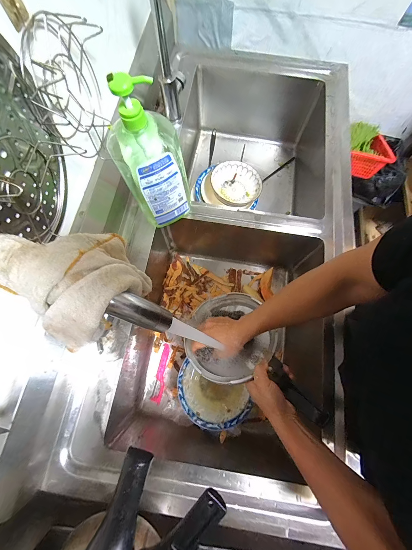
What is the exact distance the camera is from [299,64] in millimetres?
719

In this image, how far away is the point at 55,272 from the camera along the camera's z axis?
0.145 metres

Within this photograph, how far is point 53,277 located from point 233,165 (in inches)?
28.68

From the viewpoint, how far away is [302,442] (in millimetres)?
353

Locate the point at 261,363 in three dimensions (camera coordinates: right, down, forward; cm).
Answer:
(10.6, 16.8, 43.2)

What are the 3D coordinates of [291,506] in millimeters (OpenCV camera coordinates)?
(151, 411, 408)

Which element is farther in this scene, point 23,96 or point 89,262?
point 23,96

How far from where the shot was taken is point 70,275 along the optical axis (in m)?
0.149

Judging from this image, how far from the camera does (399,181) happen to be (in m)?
0.996

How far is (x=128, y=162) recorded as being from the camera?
45.4 centimetres

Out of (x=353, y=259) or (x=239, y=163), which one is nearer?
(x=353, y=259)

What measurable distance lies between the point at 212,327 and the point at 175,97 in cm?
60.0

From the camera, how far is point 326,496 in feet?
1.012

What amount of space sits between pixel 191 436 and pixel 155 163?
619mm

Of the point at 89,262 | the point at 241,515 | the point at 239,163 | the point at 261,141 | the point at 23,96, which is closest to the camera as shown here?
the point at 89,262

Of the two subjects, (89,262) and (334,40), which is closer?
(89,262)

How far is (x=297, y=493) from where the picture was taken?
0.418 m

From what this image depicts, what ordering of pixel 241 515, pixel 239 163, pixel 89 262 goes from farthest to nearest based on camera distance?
1. pixel 239 163
2. pixel 241 515
3. pixel 89 262

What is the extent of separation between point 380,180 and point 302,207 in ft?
1.391

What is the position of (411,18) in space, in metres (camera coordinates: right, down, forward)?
(0.679, -0.848, 0.759)

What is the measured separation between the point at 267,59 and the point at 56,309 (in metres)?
0.943

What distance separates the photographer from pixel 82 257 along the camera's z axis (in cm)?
15.8

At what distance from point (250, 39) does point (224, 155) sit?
426mm
